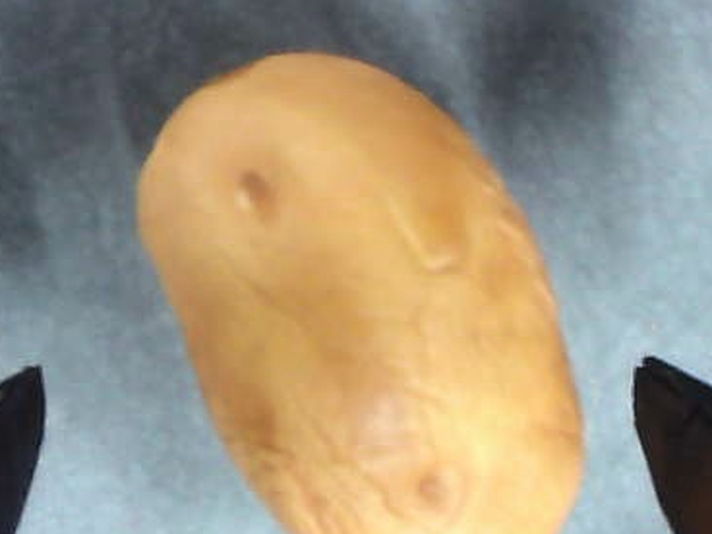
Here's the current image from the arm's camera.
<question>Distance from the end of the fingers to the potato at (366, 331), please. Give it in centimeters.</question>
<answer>2.1 centimeters</answer>
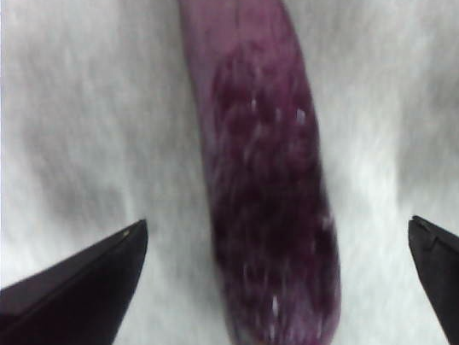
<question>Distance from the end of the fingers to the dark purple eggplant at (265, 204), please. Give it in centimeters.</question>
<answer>2.3 centimeters</answer>
